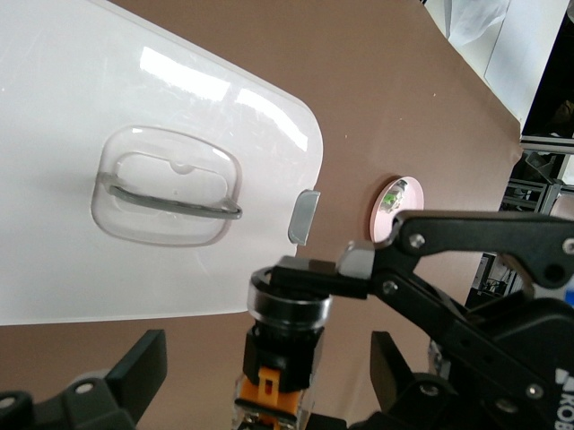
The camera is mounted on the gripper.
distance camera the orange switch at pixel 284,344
Roughly 174 millimeters from the viewpoint.
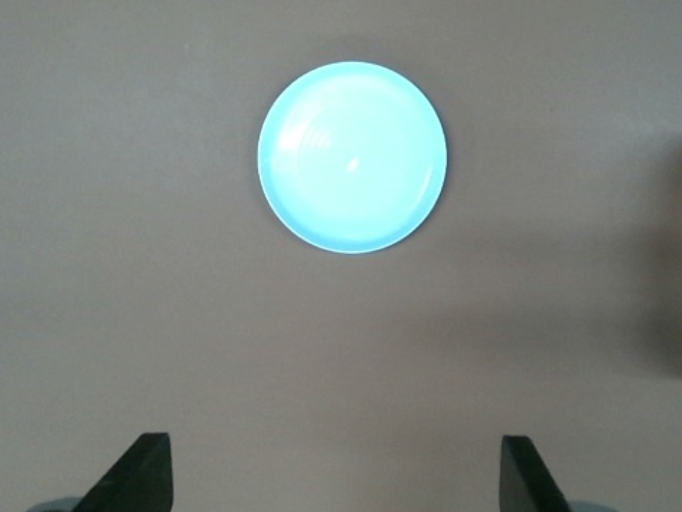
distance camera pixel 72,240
Roughly 603 millimeters from the viewpoint.
